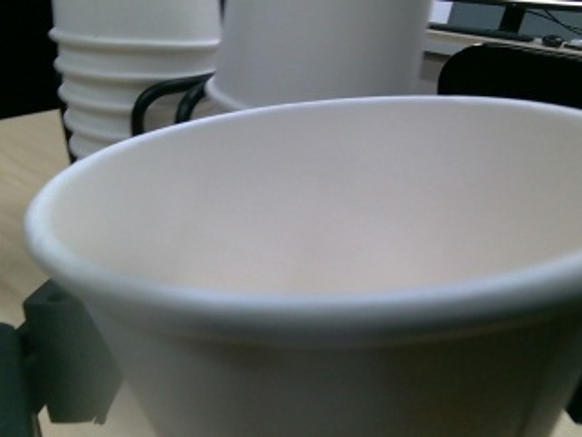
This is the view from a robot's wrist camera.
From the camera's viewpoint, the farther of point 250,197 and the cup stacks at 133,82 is the cup stacks at 133,82.
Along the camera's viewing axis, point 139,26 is 0.17 meters out.
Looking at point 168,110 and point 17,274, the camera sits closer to point 168,110.
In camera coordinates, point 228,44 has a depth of 0.14 meters.
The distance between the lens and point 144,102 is 0.17 meters.
